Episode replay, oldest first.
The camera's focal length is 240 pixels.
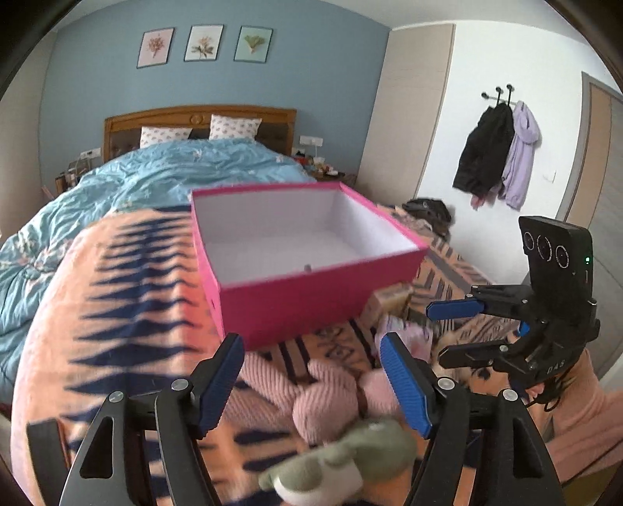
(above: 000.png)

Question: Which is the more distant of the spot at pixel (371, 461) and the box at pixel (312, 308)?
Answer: the box at pixel (312, 308)

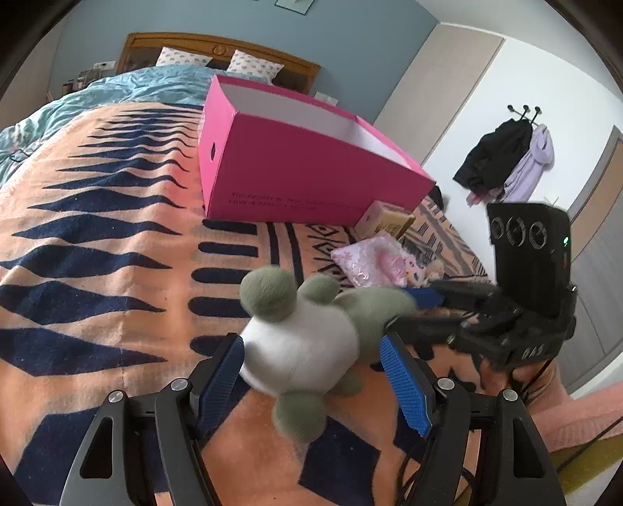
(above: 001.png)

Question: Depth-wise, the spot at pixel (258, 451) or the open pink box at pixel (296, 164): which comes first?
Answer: the spot at pixel (258, 451)

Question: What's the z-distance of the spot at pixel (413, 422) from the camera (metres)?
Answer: around 0.067 metres

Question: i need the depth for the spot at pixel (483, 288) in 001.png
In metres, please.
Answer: around 0.174 metres

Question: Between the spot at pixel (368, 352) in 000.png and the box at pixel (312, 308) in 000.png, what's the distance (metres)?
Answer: around 0.098 metres

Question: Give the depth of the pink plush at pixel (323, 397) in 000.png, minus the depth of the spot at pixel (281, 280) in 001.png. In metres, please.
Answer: 0.075 metres

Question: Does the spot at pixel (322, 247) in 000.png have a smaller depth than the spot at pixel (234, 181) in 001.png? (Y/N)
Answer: N

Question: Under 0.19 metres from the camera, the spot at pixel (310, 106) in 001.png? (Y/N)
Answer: N

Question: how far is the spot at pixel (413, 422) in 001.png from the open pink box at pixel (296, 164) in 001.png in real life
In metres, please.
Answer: around 0.203 metres

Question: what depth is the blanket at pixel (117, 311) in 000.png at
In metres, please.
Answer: around 0.244 metres

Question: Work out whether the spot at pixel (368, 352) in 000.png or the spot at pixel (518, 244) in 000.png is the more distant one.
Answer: the spot at pixel (518, 244) in 000.png

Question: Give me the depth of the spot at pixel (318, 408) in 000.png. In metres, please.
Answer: around 0.175 metres

